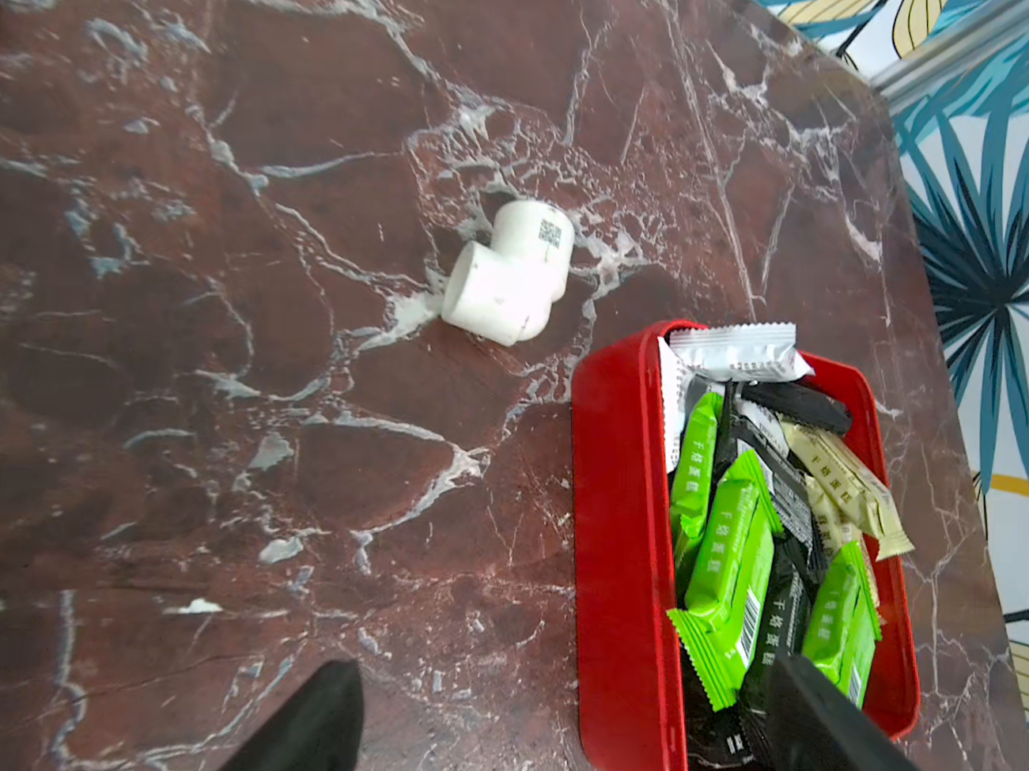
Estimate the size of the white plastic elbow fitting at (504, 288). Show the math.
Actual size ≈ 6.2 cm
Edge pixels: (485, 338), (540, 201)
Size in the image = √((540 - 485)² + (338 - 201)²) = 148 px
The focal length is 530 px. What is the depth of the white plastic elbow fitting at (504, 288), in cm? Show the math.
Distance = focal length · actual size / size in the image = 530 · 6.2 / 148 = 22.2 cm
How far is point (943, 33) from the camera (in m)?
0.587
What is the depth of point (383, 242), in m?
0.228
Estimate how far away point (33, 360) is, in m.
0.157
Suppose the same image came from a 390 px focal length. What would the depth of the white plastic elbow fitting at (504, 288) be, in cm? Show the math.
Distance = focal length · actual size / size in the image = 390 · 6.2 / 148 = 16.3 cm
